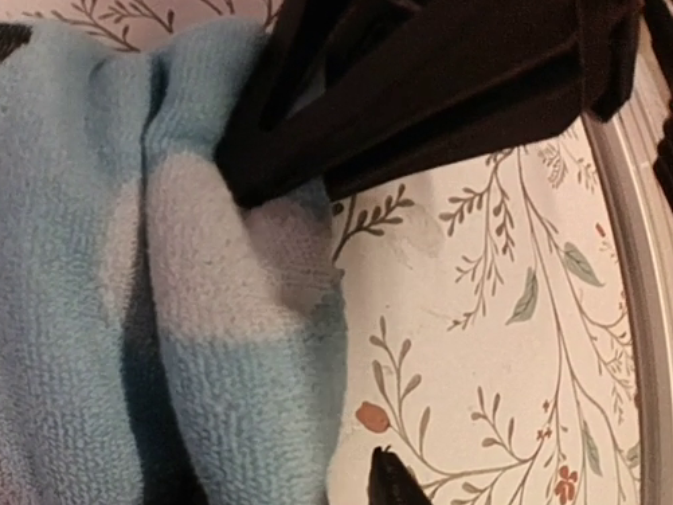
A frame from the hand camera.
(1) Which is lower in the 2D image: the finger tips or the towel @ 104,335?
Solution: In the 2D image, the finger tips appear lower than the towel @ 104,335.
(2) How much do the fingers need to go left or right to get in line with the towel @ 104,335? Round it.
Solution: Something like 4 centimetres left.
